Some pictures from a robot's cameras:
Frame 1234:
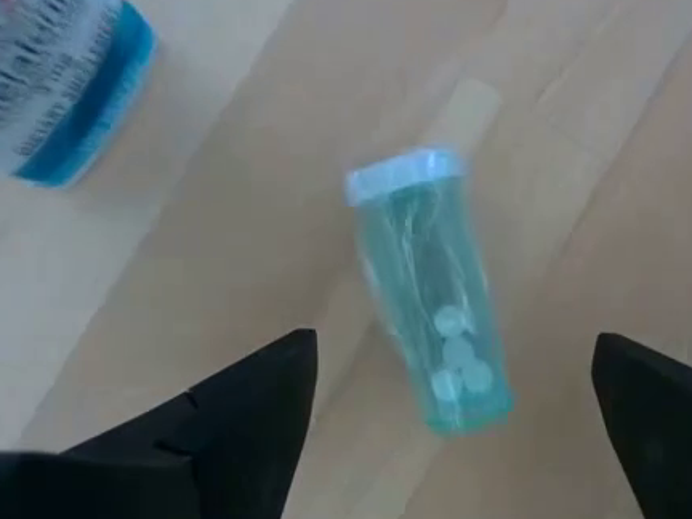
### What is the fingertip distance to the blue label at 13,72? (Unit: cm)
About 9.8 centimeters straight-line.

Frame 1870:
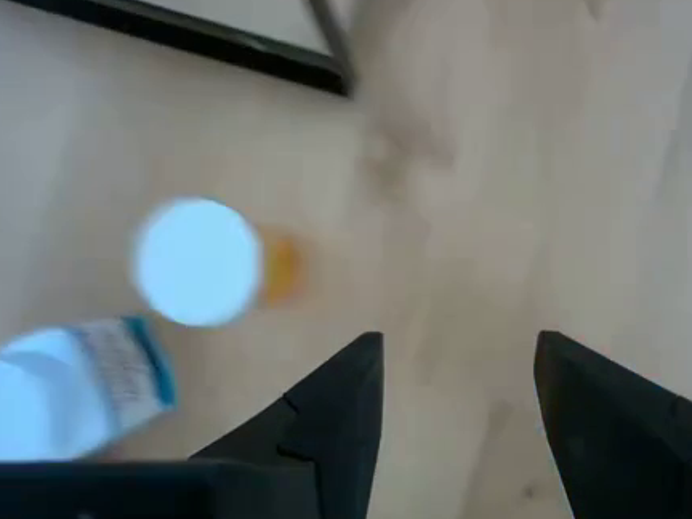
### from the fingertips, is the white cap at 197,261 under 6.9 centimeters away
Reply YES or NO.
NO

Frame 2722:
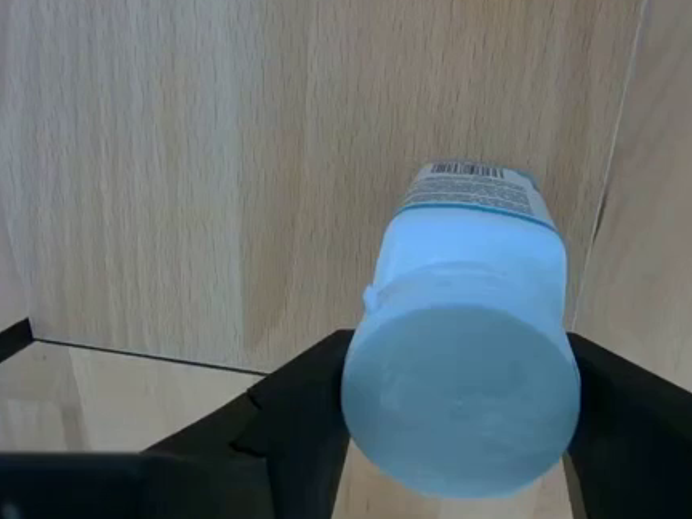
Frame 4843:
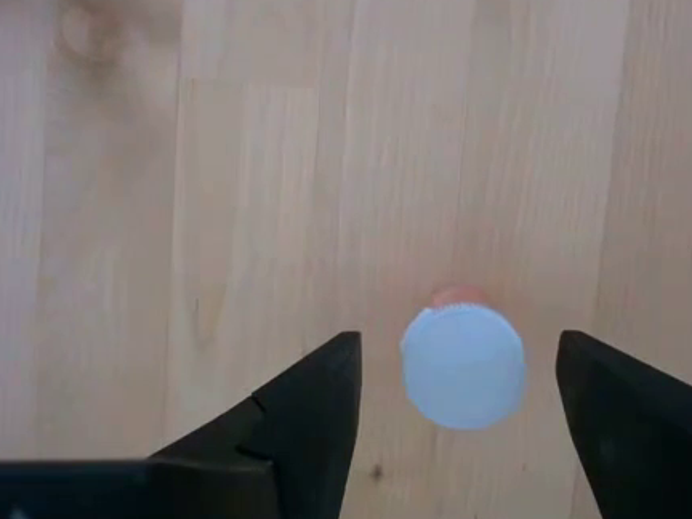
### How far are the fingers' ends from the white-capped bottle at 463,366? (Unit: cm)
About 0.2 centimeters.

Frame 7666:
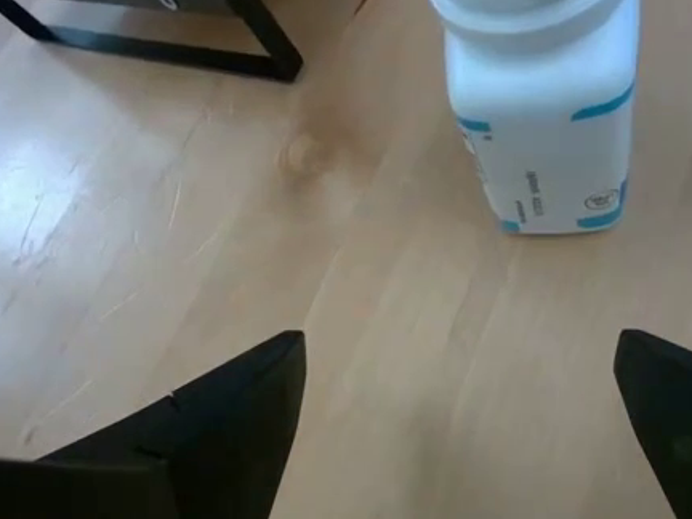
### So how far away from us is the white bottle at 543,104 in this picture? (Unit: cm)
The white bottle at 543,104 sits about 9.5 centimeters away.

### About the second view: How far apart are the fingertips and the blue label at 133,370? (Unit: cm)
16.9 centimeters from the fingertips.

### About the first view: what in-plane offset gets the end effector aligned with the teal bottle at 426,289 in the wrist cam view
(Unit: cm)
The move is 0.6 centimeters left and 0.7 centimeters up.

